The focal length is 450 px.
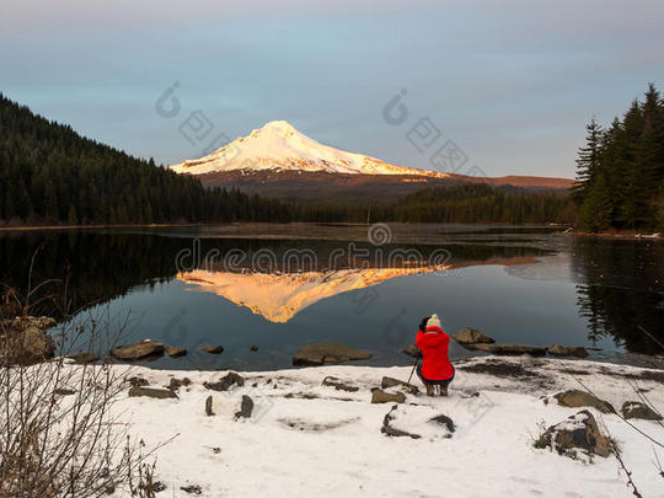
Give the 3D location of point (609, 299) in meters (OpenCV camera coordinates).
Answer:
(14.69, 2.68, 24.38)

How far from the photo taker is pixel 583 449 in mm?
7266

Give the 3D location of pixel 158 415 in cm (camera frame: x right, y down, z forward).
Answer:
(-343, 327, 880)

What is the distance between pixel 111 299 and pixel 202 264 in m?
16.4

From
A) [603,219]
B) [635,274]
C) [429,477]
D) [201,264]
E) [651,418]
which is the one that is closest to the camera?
[429,477]

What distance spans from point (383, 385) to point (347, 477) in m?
4.85

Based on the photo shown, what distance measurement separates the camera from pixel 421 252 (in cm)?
5391

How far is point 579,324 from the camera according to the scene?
19.5 meters

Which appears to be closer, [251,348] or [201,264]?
[251,348]

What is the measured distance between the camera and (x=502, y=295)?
2682 centimetres

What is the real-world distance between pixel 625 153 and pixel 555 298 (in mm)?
63020

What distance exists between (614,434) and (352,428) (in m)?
4.49

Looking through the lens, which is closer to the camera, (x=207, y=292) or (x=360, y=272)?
(x=207, y=292)

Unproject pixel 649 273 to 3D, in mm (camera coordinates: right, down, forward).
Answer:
(22565, 1760, 32742)

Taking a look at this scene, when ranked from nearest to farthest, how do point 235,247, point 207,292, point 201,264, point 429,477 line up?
point 429,477, point 207,292, point 201,264, point 235,247

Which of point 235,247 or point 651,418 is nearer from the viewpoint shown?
point 651,418

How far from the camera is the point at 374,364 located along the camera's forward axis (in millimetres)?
14307

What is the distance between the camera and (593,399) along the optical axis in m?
9.55

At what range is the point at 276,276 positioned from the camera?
3255 cm

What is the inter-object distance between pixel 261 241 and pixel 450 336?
54.5 meters

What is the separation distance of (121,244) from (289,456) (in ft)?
199

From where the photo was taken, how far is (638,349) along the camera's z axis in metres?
15.5

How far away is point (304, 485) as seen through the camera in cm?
624
